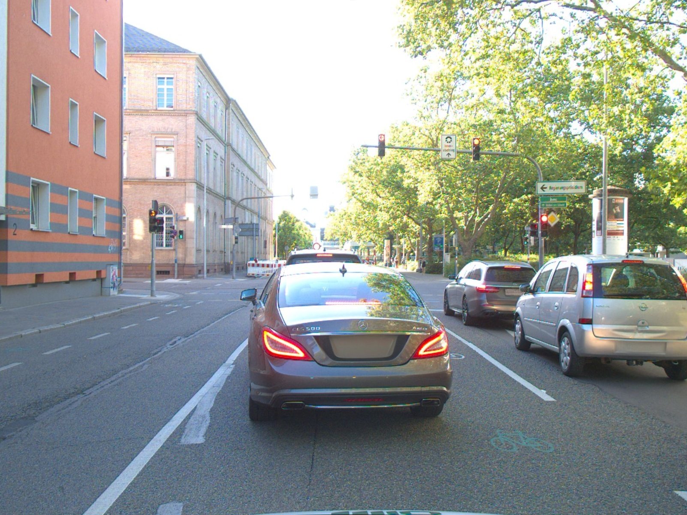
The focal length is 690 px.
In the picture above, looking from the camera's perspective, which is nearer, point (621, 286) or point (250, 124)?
point (621, 286)

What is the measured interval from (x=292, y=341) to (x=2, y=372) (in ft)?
18.4

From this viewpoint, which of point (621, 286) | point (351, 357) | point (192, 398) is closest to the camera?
point (351, 357)

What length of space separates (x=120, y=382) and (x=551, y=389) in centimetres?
526

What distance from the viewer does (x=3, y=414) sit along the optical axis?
7011 mm

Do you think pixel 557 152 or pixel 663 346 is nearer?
pixel 663 346

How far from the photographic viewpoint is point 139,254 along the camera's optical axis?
44.2 m

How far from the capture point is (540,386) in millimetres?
8314

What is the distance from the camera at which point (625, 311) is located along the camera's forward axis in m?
8.89

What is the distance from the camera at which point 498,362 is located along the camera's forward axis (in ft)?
34.0

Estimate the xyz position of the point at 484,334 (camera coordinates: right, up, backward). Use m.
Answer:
(2.88, -1.50, -14.13)

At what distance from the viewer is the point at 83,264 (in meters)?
23.2

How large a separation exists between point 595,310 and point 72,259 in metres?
17.9

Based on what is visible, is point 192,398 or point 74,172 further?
point 74,172

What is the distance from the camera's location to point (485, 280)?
15.6 metres

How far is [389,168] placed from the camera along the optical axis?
217 ft

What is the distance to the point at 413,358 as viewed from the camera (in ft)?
18.7

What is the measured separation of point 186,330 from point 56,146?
9.24m

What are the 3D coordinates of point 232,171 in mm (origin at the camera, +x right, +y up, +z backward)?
(-9446, 7018, -59137)

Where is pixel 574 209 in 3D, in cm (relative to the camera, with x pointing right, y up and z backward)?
(1901, 375, -5686)

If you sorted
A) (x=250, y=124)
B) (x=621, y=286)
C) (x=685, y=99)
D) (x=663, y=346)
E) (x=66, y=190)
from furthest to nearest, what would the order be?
(x=250, y=124) → (x=66, y=190) → (x=685, y=99) → (x=621, y=286) → (x=663, y=346)

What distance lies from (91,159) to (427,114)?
28.9 metres

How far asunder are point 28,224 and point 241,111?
140 ft
